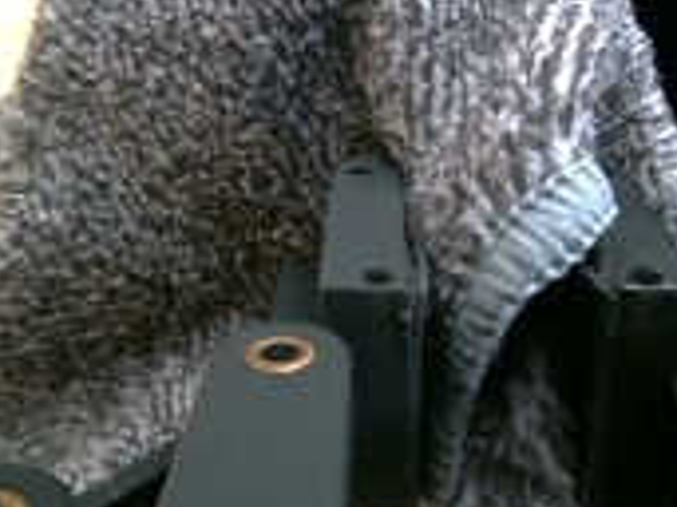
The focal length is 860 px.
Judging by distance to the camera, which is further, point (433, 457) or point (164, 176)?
point (164, 176)

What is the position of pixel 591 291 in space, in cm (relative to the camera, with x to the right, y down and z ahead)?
(2.4, 0.4, 8.1)

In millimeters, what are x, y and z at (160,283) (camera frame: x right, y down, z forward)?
(-25, 4, 121)

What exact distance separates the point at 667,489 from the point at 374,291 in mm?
34

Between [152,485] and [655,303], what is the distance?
0.153 ft

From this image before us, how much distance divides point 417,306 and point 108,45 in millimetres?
59

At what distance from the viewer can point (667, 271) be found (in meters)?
0.079

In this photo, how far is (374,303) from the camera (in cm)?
7.9

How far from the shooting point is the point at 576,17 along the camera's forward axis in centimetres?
9.0

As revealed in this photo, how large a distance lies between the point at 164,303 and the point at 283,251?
1.9cm

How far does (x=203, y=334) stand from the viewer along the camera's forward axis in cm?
12.4

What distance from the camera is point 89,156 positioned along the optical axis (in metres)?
0.117

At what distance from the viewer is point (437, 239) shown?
85mm

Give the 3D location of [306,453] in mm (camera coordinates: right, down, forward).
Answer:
(-2, 14, 62)

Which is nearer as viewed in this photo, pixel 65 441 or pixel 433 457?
pixel 433 457

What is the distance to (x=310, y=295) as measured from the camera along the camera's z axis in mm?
89

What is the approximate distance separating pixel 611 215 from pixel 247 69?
49 millimetres

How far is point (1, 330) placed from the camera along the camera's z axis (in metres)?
0.123

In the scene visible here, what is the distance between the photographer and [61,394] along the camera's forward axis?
5.09 inches

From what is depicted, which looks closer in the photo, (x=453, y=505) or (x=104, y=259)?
(x=453, y=505)

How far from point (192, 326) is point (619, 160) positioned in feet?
0.208
